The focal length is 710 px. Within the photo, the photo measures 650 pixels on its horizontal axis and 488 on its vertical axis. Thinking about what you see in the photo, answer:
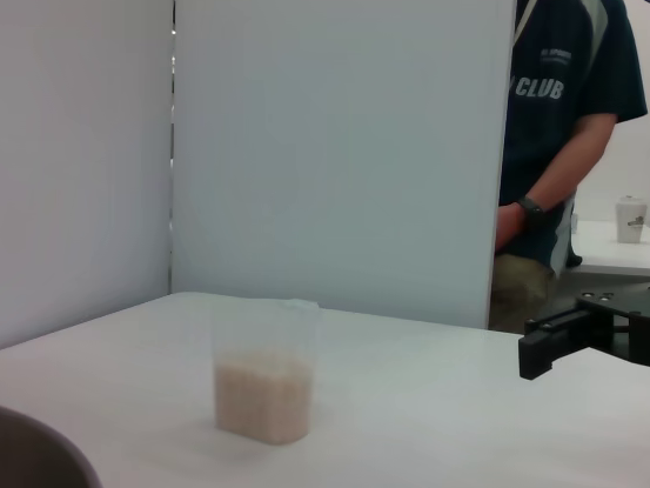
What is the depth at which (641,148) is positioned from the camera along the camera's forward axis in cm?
221.3

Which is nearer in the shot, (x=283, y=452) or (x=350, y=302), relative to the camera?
(x=283, y=452)

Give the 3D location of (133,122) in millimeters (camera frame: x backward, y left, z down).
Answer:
(-779, 208, -132)

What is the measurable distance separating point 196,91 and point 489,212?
14.50 inches

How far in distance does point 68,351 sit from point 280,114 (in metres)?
0.359

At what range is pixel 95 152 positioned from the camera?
719mm

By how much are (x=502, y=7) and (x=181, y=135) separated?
391 millimetres

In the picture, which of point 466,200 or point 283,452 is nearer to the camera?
point 283,452

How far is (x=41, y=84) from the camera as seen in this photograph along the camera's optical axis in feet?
2.075

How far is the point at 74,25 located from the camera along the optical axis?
0.669 m

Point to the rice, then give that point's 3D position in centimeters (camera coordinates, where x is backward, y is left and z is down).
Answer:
(262, 399), at (-43.3, 3.8, 9.4)

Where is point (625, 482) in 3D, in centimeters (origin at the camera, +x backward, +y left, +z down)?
(-40.4, -16.8, 13.3)

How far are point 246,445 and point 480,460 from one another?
0.139m

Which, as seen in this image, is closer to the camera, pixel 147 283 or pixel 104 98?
pixel 104 98

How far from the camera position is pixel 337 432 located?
0.456m

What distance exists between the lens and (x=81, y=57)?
0.683 metres

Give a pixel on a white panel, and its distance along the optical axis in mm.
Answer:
[339, 141], 797 mm

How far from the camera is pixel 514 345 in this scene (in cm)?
68.6

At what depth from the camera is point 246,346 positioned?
43.4 centimetres

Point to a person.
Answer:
(562, 141)
